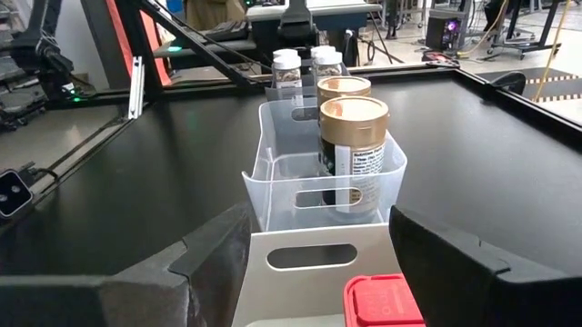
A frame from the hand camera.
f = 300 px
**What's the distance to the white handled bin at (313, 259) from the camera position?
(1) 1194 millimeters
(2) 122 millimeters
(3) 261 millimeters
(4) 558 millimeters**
3

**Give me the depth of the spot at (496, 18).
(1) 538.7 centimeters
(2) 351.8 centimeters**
2

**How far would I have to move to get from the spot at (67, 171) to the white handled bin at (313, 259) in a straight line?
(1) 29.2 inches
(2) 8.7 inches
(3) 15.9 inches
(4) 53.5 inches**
3

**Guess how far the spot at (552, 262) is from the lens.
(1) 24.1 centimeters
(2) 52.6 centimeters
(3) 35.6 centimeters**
1

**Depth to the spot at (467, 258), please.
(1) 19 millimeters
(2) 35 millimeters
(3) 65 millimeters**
3

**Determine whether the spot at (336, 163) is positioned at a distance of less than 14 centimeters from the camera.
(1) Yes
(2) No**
2

